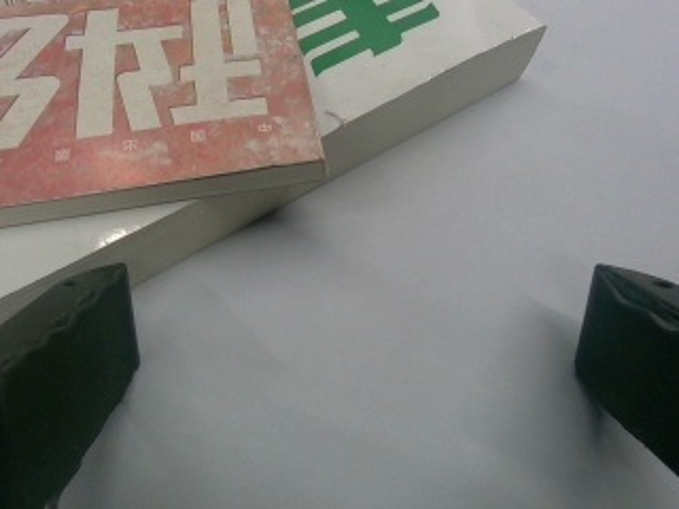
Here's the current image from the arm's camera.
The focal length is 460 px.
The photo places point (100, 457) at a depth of 8.1 centimetres.
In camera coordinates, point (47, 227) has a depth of 8.5 centimetres.
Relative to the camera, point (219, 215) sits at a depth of 9.8 centimetres.
